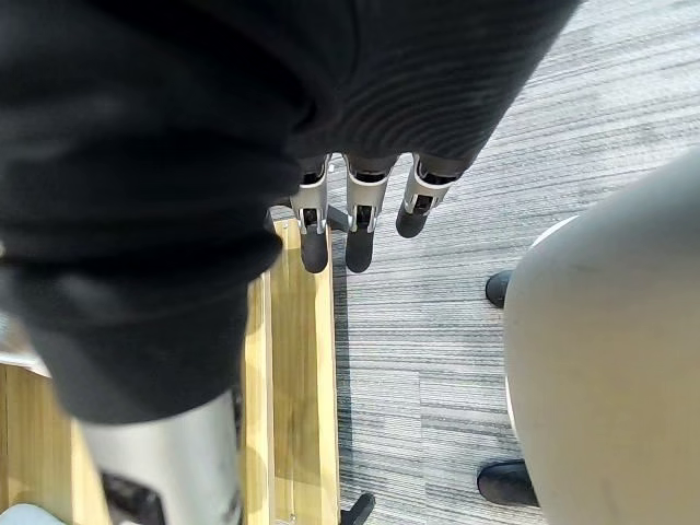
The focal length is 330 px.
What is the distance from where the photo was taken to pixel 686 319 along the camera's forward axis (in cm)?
9.1

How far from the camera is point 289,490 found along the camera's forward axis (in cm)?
56.0

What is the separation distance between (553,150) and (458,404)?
42.0cm

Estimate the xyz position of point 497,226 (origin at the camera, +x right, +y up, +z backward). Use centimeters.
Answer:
(24.8, 7.8, -51.9)

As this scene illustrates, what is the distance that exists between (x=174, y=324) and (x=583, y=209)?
56.8cm

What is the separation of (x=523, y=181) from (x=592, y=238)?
44.8cm

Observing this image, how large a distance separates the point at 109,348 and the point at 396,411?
1.980 ft

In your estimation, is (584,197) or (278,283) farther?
(278,283)

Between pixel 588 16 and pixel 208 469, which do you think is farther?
pixel 588 16

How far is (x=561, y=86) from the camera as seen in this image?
485mm

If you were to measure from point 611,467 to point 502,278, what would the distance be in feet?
1.415

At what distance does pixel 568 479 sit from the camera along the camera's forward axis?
12.1cm

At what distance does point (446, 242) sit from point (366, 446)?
401 mm

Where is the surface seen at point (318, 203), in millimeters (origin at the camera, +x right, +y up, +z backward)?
(-9, 31, -139)

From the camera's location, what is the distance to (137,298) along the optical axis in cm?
4.6

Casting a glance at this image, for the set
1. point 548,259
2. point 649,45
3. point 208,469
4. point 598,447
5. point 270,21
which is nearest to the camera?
point 270,21

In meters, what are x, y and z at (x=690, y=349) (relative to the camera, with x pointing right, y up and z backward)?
(0.098, -0.020, -0.089)

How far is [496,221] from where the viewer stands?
0.520 meters

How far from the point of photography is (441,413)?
0.550 m

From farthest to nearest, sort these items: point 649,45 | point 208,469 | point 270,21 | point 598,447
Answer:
point 649,45
point 598,447
point 208,469
point 270,21

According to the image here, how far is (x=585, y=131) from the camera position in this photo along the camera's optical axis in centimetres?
46.9

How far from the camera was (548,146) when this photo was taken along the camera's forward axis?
19.28 inches

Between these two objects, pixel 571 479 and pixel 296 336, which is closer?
pixel 571 479
